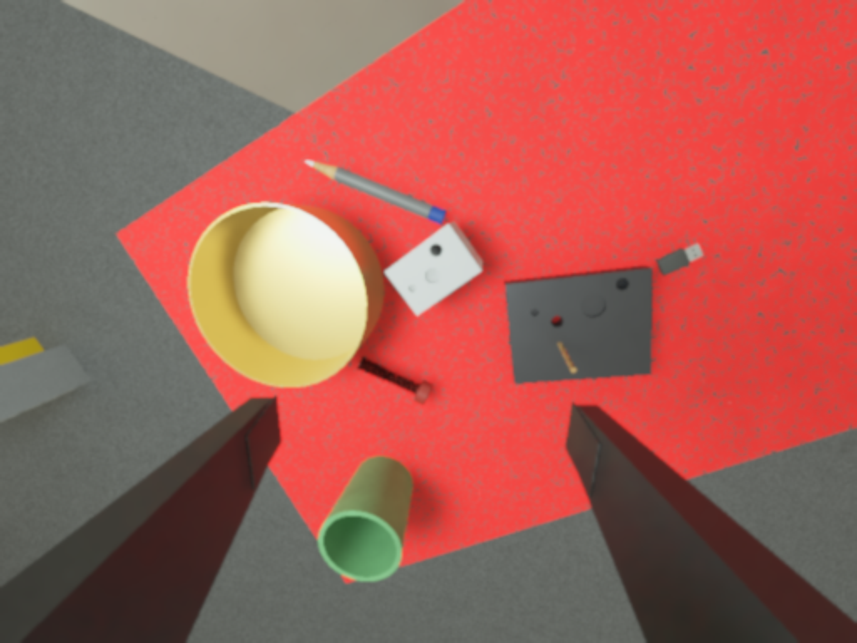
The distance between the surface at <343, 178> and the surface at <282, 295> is 5.4 inches.
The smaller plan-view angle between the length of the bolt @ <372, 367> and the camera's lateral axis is 24°.
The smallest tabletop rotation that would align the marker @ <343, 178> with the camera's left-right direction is 21°.
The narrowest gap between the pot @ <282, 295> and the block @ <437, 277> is 0.7 inches.
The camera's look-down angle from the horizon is 72°.
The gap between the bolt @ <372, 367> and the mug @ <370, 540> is 3.3 inches.
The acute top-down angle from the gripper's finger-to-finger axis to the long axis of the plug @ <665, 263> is 31°.
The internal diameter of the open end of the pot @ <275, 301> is 6.4 inches.
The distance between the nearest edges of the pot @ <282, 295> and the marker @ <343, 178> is 1.1 inches.
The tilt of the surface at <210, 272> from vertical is 1°.
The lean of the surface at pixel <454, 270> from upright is 90°.
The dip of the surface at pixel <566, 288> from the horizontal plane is 0°.
